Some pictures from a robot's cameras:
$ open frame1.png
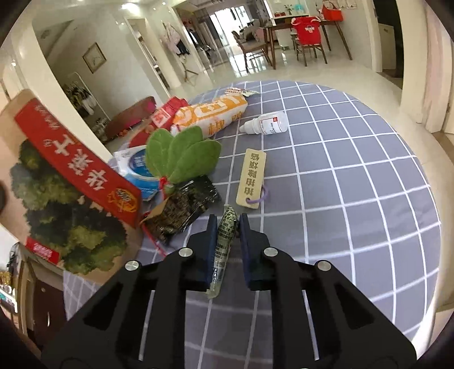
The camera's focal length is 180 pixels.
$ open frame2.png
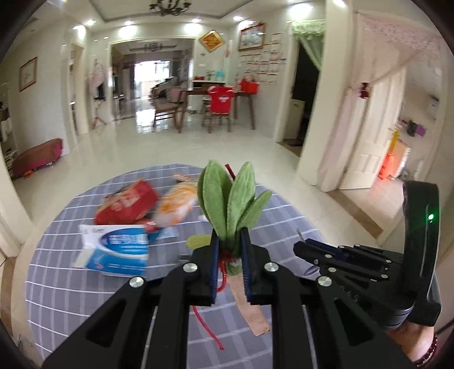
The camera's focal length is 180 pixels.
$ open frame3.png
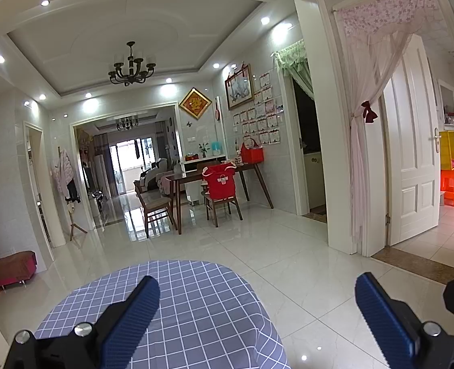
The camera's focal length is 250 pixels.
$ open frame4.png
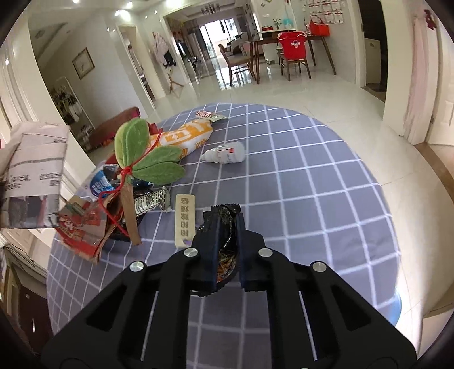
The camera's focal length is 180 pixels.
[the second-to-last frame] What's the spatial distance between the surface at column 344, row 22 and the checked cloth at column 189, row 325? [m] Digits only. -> 1.965
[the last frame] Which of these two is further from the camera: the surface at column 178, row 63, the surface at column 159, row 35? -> surface at column 178, row 63
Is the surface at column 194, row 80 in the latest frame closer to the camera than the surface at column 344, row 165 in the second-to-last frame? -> No.
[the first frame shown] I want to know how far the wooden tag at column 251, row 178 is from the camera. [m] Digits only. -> 0.150
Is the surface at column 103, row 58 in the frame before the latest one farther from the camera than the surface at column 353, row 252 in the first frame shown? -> Yes.
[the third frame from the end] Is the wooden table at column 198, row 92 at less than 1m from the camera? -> No.
